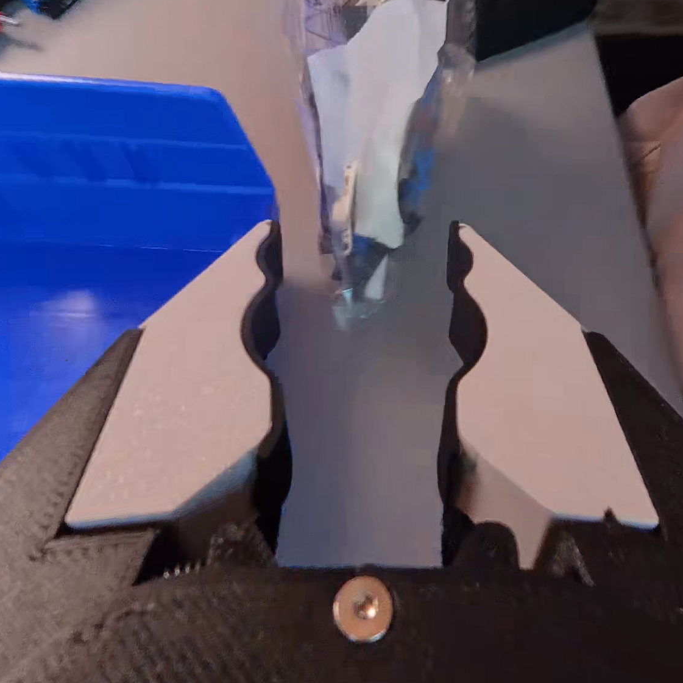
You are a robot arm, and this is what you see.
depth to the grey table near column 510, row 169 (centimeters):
28.5
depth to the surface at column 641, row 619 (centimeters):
5.4
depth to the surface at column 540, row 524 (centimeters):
6.6
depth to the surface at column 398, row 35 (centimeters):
15.0
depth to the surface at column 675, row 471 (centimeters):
6.9
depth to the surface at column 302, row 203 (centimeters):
27.8
